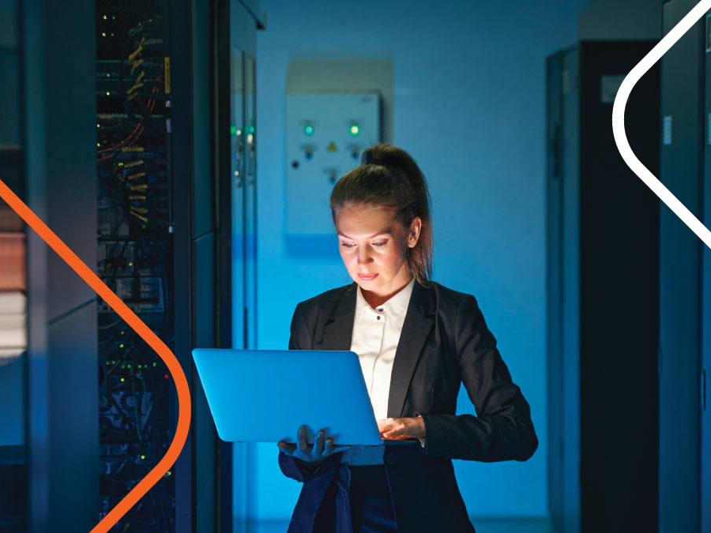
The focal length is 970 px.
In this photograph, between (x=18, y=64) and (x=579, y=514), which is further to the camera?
(x=579, y=514)

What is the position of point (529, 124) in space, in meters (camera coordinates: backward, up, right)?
(-4.96, 0.72, 0.89)

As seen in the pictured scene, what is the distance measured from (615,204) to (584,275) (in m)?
0.35

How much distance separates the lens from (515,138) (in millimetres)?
4973

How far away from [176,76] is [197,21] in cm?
24

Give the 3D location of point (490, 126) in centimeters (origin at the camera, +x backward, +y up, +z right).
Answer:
(-497, 71, 69)

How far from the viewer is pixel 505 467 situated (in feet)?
16.7

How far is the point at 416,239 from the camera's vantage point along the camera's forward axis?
7.11 ft

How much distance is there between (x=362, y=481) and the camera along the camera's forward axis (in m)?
1.95

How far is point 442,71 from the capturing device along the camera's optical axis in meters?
4.97

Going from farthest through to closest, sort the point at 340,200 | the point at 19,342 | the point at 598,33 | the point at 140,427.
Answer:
the point at 598,33, the point at 140,427, the point at 340,200, the point at 19,342

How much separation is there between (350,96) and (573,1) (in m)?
1.24

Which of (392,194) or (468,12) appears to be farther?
(468,12)

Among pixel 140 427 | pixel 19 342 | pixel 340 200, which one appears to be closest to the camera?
pixel 19 342

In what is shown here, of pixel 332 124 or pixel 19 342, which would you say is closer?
pixel 19 342

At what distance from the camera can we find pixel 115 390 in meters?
3.18

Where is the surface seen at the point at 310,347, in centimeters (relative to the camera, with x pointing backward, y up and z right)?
(-212, -18, -10)

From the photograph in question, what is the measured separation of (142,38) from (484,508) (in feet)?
10.4

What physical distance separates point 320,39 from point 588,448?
2404 millimetres

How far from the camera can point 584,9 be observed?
4969mm

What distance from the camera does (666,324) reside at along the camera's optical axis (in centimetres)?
374

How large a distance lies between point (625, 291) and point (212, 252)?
2040 millimetres

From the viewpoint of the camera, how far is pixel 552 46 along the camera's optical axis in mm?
4954
